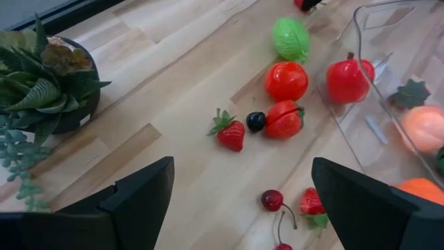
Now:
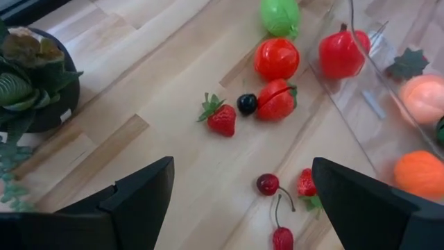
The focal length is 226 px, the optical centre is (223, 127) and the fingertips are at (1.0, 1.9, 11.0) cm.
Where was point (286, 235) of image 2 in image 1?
out of view
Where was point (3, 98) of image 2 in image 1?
[38, 101]
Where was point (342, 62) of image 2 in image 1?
[348, 88]
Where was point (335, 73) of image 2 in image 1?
[341, 98]
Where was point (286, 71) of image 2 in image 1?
[295, 93]
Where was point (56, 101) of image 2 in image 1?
[81, 106]
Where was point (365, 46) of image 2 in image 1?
[370, 75]
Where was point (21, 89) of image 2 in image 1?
[52, 94]
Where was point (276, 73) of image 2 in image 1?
[285, 95]
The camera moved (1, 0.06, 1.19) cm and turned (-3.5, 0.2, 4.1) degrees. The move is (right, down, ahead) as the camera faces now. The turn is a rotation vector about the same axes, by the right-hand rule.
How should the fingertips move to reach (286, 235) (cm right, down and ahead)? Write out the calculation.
In image 1: out of view, so can't triangulate
Depth by eye ≈ 21.6 cm
Right of the camera = (x - centre x) × depth / focal length = (286 - 223) × 21.6 / 226 = 6.0 cm
Down from the camera = (y - centre y) × depth / focal length = (235 - 127) × 21.6 / 226 = 10.3 cm
From the fingertips = (right, down, depth) - fingertips = (6.0, 10.3, 21.6) - (1.0, 1.9, 11.0) = (5.0, 8.4, 10.6) cm
Is that point where the fingertips would close? no
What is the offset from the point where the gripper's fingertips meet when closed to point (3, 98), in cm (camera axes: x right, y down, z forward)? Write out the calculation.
In image 1: (38, 101)
Lens distortion: small
With the camera's turn undone = (38, 101) rotated by (3.5, -0.2, -4.1) degrees = (33, 100)
Shift in x = 33 - 3 = 30 px
Pixels from centre = 33 - 223 = -190 px
Depth = (focal length × move right - pixels from centre × move ahead) / shift = (226 × 1 - (-190) × 1.19) / 30 = (226 - (-226.1)) / 30 = 452.1 / 30 = 15.1 cm
Right of the camera ≈ -14.9 cm
Down from the camera ≈ -1.9 cm
From the fingertips = (right, down, depth) - fingertips = (-14.9, -1.9, 15.1) - (1.0, 1.9, 11.0) = (-15.9, -3.8, 4.1) cm
Is that point where the fingertips would close? no
